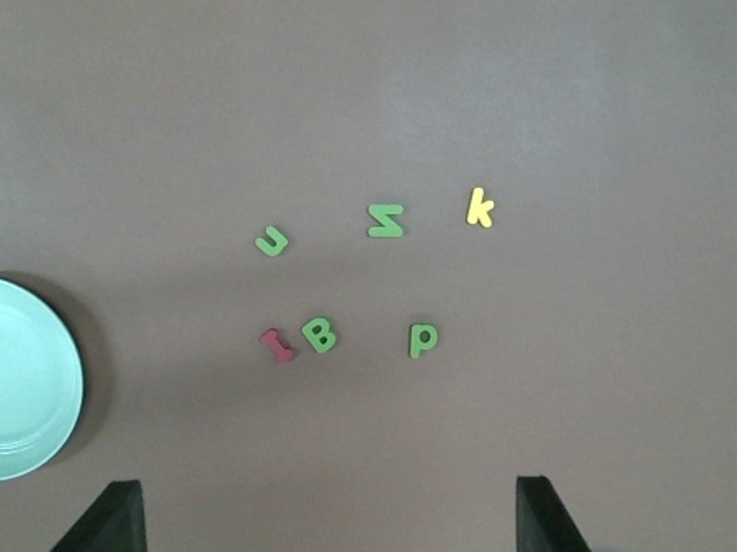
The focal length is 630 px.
At what distance from the camera does the spot at <641, 503> appear? A rough figure will do. Tell me briefly.
I'd say 61 cm.
Between the spot at <378, 396> and the spot at <59, 329>, what's the distance? A rough figure will do. Tell me briefly.
Somewhere around 30 cm.
Find out if the spot at <719, 275> is farther than 100 cm from the camera
no
I'd like to know the distance between the spot at <125, 448> and the spot at <415, 182>. A rough figure will do. Tell me briefly.
About 38 cm, straight-line.
Depth reading at the spot at <378, 396>? A rough figure will do. Tell me briefly.
Around 61 cm.
